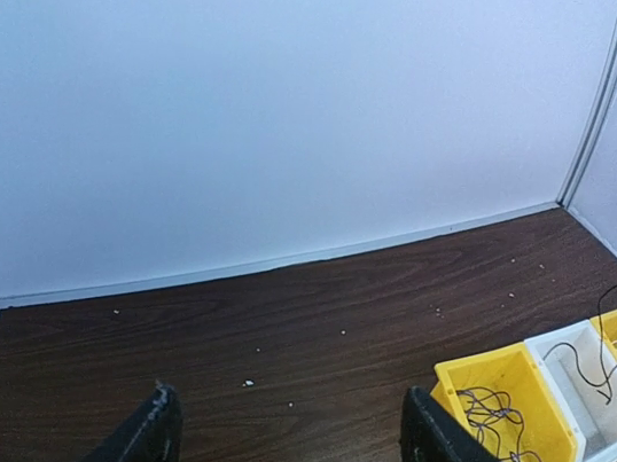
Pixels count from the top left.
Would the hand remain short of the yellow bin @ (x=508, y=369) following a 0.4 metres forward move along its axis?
Nope.
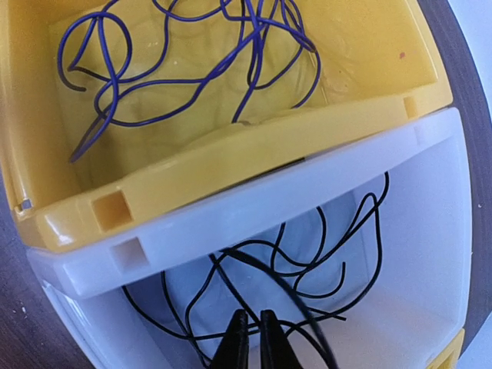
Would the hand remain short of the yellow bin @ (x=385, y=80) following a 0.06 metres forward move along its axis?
Nope.
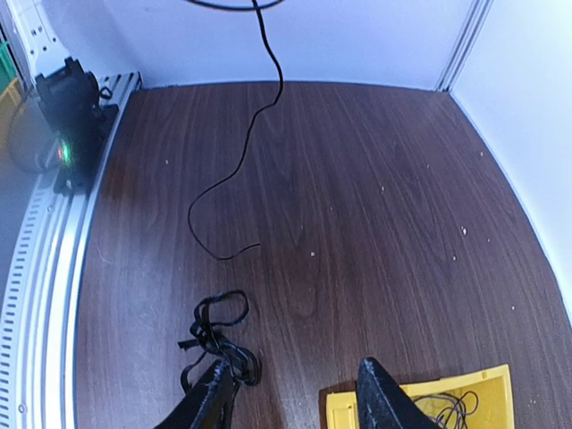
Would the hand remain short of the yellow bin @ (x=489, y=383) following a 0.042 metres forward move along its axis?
Yep.
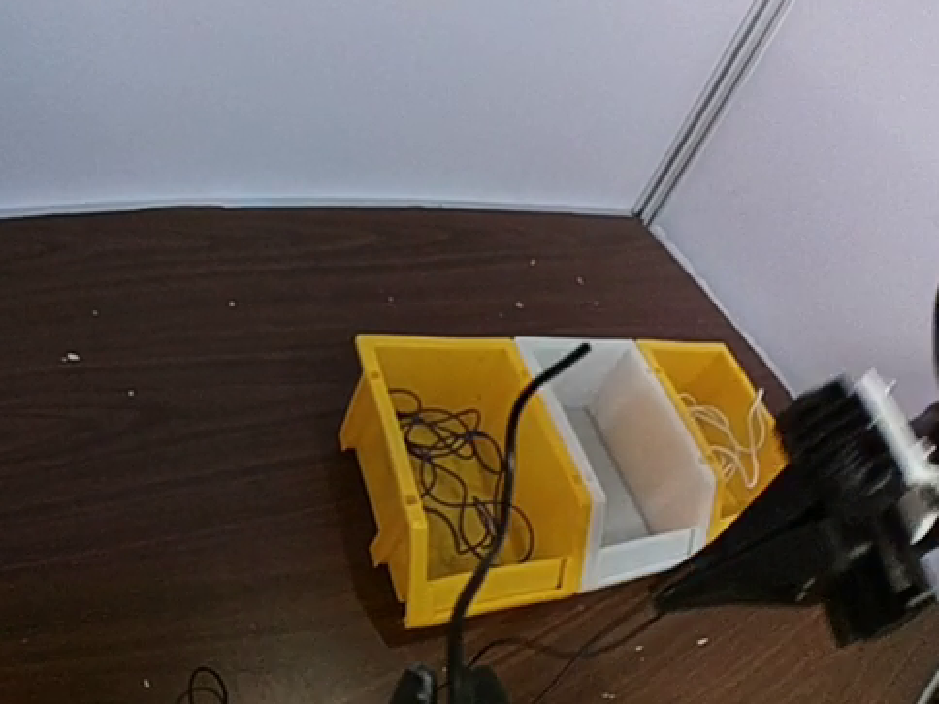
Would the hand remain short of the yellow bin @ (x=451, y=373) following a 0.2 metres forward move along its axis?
Yep.
